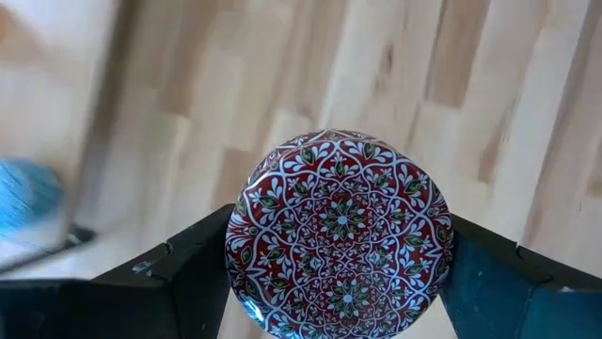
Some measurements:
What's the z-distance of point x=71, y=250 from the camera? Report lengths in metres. 0.308
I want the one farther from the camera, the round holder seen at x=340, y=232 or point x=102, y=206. point x=102, y=206
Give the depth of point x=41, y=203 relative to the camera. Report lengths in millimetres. 256
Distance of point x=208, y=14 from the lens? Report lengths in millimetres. 293
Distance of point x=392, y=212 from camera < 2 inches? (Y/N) N
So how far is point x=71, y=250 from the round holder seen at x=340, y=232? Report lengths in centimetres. 34.2
